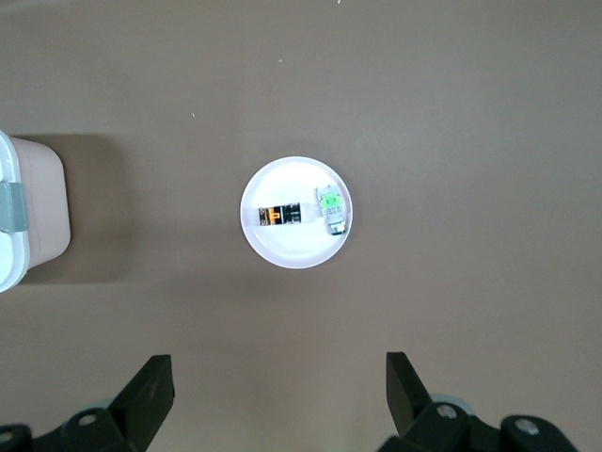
spatial distance the pink plate at (x=282, y=250) to the surface at (x=473, y=287) (m):
0.333
Euclidean distance the surface at (x=506, y=350) to the surface at (x=502, y=373) (m):
0.042
the pink plate at (x=282, y=250) depth (from camera) (m):
0.619
the surface at (x=473, y=287) depth (m):
0.620
the surface at (x=261, y=22)–the surface at (x=422, y=221) distance (m):
0.416
